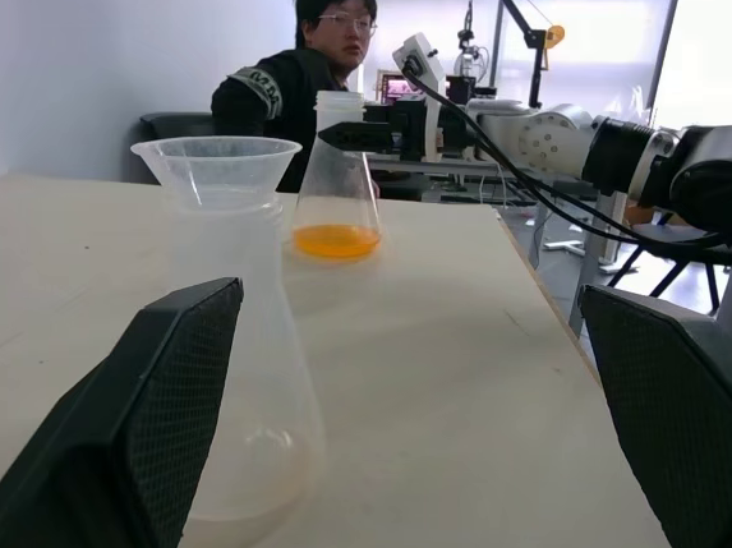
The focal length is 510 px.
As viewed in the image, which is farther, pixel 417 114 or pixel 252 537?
pixel 417 114

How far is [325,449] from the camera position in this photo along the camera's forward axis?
0.234 metres

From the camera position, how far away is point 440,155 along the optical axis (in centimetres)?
41.2

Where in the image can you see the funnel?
(219, 169)

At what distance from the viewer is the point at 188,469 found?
0.073 meters

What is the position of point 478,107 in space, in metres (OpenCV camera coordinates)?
(0.092, -0.136, 0.408)

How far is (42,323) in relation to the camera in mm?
338

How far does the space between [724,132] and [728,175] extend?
47 mm

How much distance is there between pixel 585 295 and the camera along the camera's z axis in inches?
4.01

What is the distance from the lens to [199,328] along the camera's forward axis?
0.079 metres

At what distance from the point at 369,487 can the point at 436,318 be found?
0.175 meters

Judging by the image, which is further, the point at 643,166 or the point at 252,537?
the point at 643,166

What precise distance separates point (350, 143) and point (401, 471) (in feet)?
0.892

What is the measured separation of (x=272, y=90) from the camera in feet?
2.964

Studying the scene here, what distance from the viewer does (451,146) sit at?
405 millimetres

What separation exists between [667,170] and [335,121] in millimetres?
252

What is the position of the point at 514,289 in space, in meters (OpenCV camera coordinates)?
(0.127, 0.013, 0.433)

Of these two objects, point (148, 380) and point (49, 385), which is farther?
point (49, 385)
